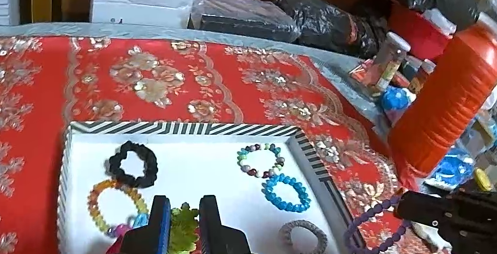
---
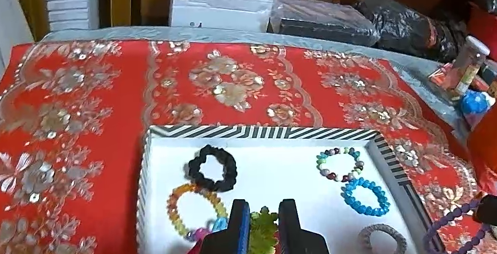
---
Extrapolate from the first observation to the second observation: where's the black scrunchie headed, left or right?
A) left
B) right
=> B)
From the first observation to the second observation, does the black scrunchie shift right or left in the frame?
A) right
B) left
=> A)
